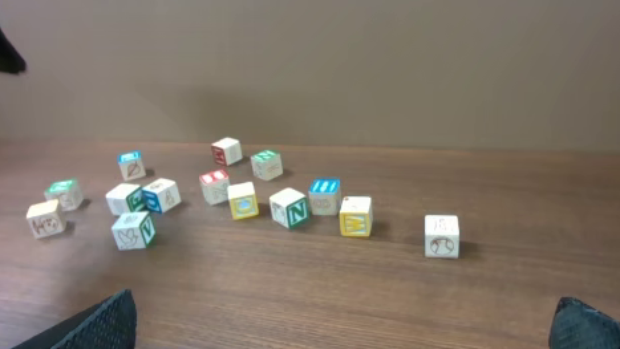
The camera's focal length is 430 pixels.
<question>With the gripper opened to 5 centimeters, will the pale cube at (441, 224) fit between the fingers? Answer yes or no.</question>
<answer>Yes</answer>
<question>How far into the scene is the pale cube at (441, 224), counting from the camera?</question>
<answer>Approximately 39.8 centimeters</answer>
